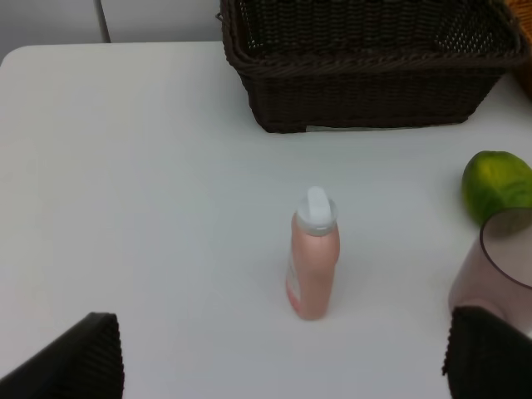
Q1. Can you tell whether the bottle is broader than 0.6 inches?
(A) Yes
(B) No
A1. A

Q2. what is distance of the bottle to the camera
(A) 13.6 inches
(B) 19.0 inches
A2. A

